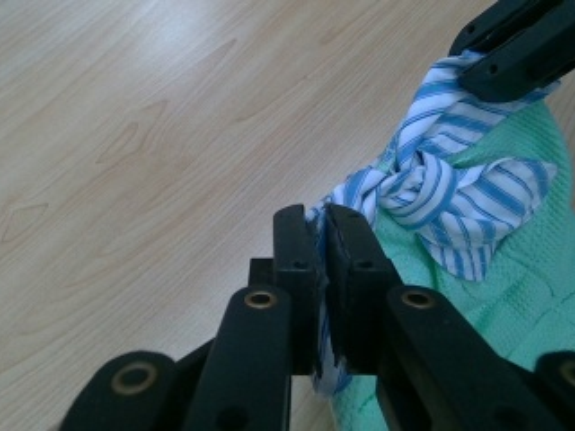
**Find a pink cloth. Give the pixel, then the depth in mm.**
not in this picture

